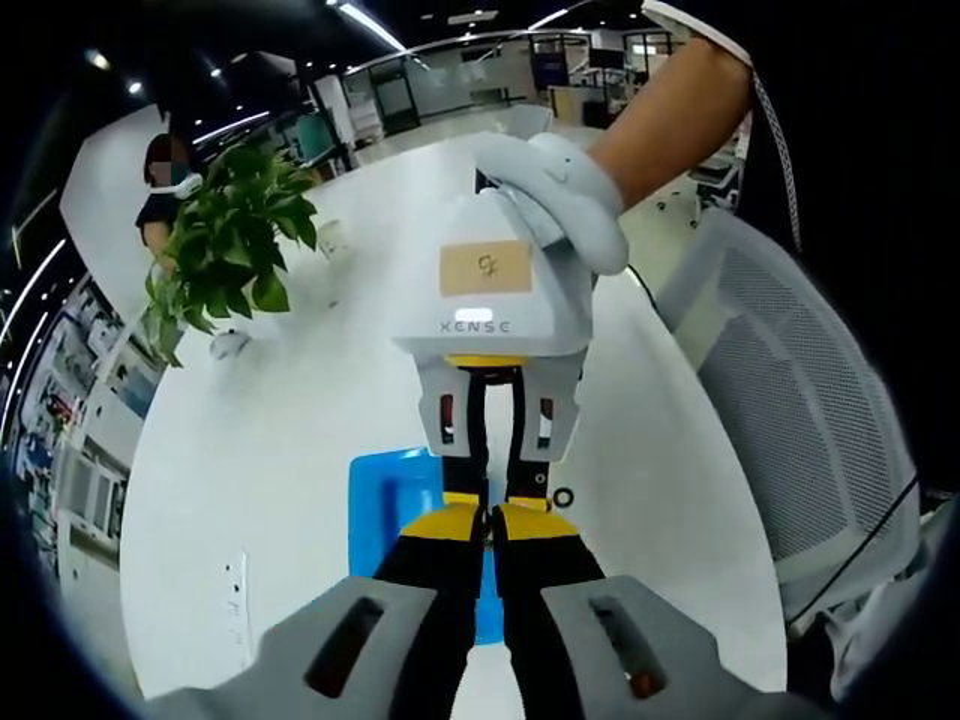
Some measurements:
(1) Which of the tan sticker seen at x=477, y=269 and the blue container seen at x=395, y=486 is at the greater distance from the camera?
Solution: the blue container
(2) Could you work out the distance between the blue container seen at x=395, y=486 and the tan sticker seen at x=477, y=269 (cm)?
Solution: 27.1cm
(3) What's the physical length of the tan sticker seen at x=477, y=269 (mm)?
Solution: 25mm
